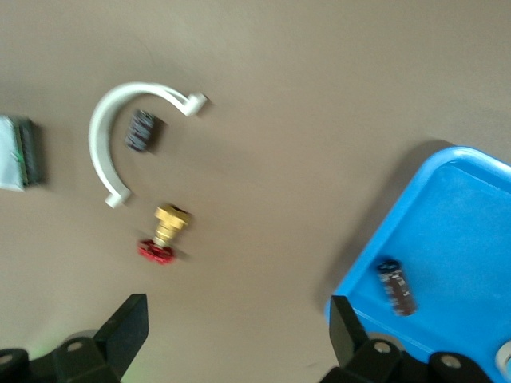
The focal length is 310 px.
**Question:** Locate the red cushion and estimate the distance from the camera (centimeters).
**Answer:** This photo doesn't show any red cushion.

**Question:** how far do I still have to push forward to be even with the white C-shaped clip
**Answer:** 25.2 cm

